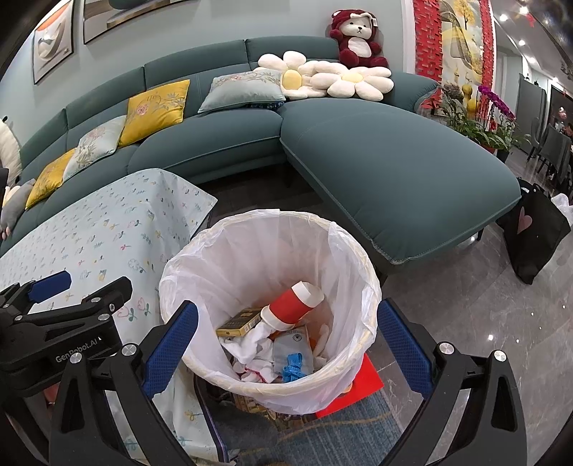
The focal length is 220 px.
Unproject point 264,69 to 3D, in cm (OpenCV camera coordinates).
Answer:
(-14.0, -102.6, 102.8)

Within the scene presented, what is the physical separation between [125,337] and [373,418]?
1.801 ft

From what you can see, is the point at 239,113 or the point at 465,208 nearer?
the point at 465,208

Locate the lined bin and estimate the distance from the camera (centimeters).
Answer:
[358,251], 25.7 centimeters

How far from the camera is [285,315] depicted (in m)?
0.326

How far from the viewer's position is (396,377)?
45.3 cm

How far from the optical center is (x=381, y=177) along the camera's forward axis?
1.387 ft

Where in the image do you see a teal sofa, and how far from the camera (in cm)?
(394, 161), 44.7 cm

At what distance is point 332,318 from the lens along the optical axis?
13.22 inches

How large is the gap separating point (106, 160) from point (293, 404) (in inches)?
46.18

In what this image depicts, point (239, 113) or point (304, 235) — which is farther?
point (239, 113)

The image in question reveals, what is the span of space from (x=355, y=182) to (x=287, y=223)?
221 mm

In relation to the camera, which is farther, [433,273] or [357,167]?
[433,273]

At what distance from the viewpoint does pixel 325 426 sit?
1.267 ft

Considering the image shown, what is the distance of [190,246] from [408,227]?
1.164 ft

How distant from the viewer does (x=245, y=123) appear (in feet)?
2.667

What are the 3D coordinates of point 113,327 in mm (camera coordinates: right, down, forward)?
(-89, 44, 80)

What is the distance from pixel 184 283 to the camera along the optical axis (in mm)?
250

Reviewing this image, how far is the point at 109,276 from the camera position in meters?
0.192
